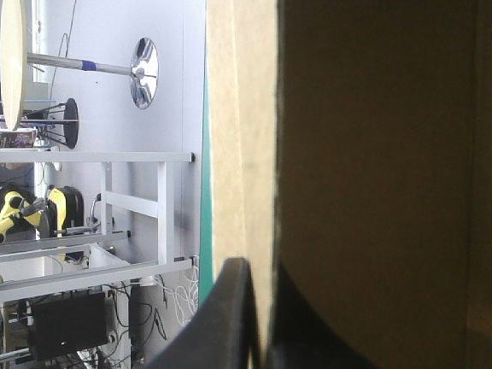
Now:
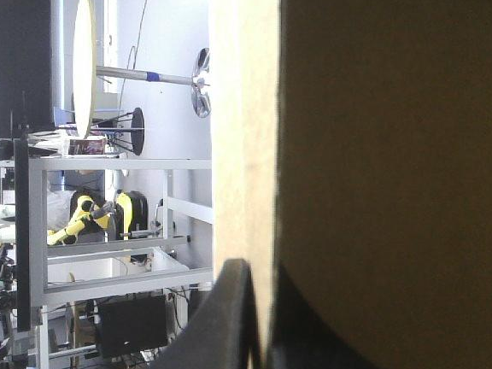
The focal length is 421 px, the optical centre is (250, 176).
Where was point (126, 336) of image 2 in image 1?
[63, 337]
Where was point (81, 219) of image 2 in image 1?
[9, 216]
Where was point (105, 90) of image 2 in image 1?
[35, 80]
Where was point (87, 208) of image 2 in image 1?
[16, 205]
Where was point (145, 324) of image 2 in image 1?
[83, 323]
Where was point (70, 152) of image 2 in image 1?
out of view
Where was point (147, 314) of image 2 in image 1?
[85, 313]
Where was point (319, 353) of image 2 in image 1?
on the gripper
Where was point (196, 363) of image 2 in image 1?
on the gripper
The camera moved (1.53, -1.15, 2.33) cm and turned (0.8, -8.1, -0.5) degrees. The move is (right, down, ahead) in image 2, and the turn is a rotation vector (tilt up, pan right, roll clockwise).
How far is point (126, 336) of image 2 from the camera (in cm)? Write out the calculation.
Same point in image 1: (63, 337)
Lens distortion: small
Without the rotation = (63, 337) rotated by (-0.8, 8.1, 0.5) degrees = (128, 334)
Parallax in x = 128 - 126 = 2 px, too small to triangulate
Depth by eye ≈ 350.9 cm
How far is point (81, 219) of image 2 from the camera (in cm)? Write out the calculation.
Same point in image 1: (9, 216)
Lens distortion: small
Without the rotation = (9, 216) rotated by (-0.8, 8.1, 0.5) degrees = (82, 217)
Parallax in y = 217 - 219 = -2 px, too small to triangulate
Depth by eye ≈ 477.3 cm
